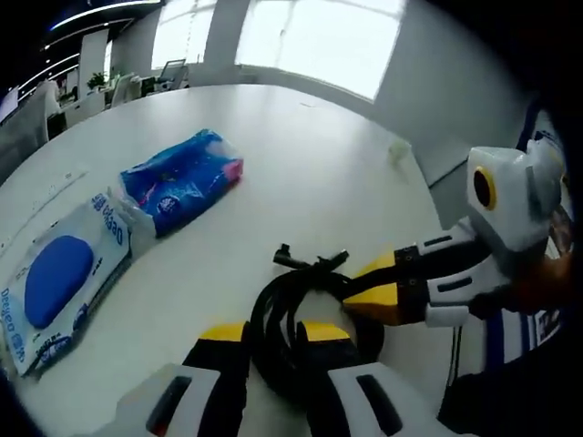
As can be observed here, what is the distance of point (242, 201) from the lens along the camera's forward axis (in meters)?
0.190

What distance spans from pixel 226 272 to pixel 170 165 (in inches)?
4.55

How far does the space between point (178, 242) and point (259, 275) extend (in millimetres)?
74

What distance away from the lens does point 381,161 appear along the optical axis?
0.349 metres

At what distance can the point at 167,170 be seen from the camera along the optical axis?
154 mm

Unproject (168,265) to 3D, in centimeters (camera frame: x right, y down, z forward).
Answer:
(-8.9, 3.0, 13.1)

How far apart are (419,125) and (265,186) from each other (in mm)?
1750

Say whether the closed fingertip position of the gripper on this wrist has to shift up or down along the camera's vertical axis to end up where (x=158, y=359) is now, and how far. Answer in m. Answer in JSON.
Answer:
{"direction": "down", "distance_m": 0.036}

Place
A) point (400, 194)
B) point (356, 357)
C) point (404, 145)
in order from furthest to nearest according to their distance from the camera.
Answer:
point (404, 145) > point (400, 194) > point (356, 357)

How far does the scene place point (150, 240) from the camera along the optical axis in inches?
5.50

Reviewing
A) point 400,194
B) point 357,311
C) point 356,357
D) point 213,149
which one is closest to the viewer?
point 356,357

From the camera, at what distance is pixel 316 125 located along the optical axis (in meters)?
0.400

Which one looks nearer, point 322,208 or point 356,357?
point 356,357

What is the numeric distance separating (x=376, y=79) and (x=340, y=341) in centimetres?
197.6

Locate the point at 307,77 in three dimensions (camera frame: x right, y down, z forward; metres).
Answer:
(0.251, -1.520, 1.510)

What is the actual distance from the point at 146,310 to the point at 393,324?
0.176 meters

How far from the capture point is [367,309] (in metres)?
0.122

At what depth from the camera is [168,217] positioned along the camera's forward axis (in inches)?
5.70

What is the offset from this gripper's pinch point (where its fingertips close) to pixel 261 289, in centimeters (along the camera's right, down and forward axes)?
(-1.3, -0.5, 1.2)

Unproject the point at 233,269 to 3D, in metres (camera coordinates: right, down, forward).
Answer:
(-0.037, 0.032, 0.142)

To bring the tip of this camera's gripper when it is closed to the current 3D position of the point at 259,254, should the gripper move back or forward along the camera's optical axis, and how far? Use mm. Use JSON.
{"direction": "forward", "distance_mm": 31}

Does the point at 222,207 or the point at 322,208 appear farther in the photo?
the point at 322,208

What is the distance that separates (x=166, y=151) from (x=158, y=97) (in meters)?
0.582

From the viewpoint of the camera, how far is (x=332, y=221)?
196mm

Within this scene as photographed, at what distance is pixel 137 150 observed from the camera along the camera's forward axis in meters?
0.223

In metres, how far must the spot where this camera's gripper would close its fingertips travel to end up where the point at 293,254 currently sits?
0.048

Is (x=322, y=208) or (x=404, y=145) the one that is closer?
(x=322, y=208)
